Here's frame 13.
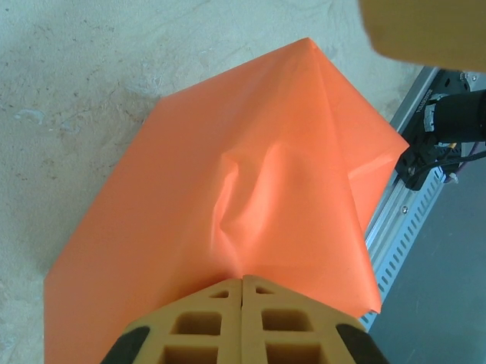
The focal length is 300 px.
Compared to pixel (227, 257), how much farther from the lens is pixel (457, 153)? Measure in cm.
about 33.9 cm

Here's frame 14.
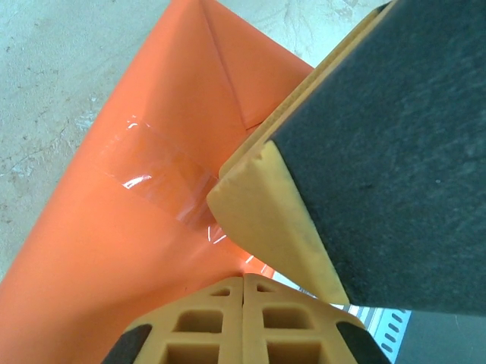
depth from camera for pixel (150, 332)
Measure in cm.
about 6.2 cm

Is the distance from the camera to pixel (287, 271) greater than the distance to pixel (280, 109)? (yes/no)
no

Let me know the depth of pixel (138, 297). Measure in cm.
about 8.2 cm

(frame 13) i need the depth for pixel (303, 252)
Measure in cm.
about 9.8 cm

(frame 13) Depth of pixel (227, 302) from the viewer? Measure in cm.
about 7.4 cm

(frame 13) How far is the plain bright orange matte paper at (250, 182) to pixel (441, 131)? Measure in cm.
about 38.4 cm

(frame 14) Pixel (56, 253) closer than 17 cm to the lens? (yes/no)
yes

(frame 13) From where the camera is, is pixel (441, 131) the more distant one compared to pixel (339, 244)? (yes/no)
yes

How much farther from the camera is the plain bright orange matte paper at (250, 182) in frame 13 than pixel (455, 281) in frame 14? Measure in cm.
4.4 cm

